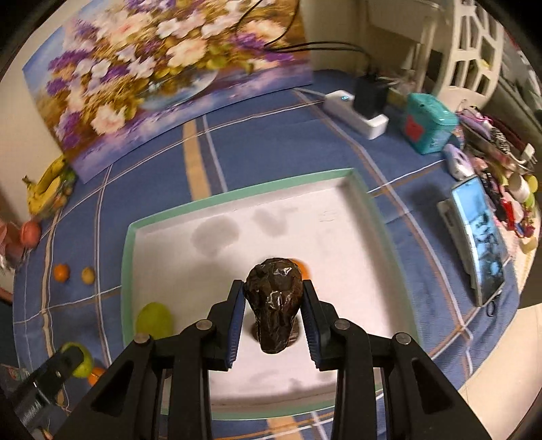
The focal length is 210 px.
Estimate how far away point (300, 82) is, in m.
0.358
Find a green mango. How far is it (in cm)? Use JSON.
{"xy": [154, 320], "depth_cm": 16.6}
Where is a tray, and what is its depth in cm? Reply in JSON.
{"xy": [237, 217], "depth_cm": 24.1}
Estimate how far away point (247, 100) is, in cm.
36.1
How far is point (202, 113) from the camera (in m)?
0.353
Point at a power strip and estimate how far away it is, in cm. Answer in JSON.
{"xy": [356, 113], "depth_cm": 27.2}
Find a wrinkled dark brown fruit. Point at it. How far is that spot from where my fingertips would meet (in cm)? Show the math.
Where the fingertips would meet: pixel (271, 289), depth ≈ 12.9 cm
Wrinkled dark brown fruit: pixel (274, 301), depth ≈ 9.5 cm
Forward = object depth − fingertip depth = 9.5 − 12.9 = -3.4 cm
Right of the fingertips ≈ 0.1 cm
Down from the fingertips ≈ -0.3 cm
Total distance = √(forward² + right² + down²) = √((-3.4)² + 0.1² + (-0.3)²) = 3.4 cm
